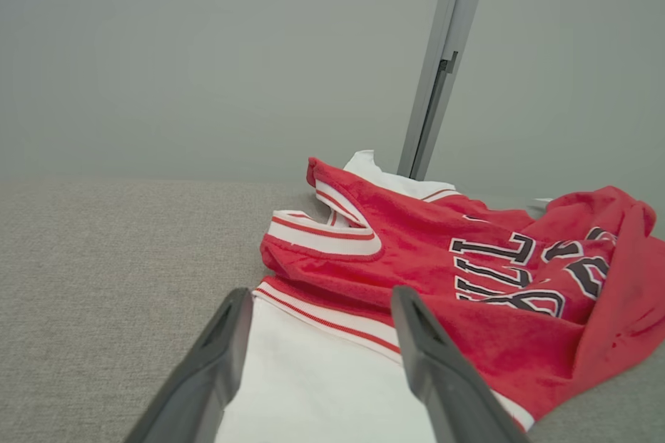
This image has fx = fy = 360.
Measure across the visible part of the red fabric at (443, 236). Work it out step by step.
Actual size ≈ 29.6 cm
Edges: (309, 168), (657, 345)
Size in the image = √((657 − 309)² + (345 − 168)²) = 390 px
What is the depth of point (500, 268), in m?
0.26
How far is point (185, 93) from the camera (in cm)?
57.6
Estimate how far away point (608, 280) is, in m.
0.22
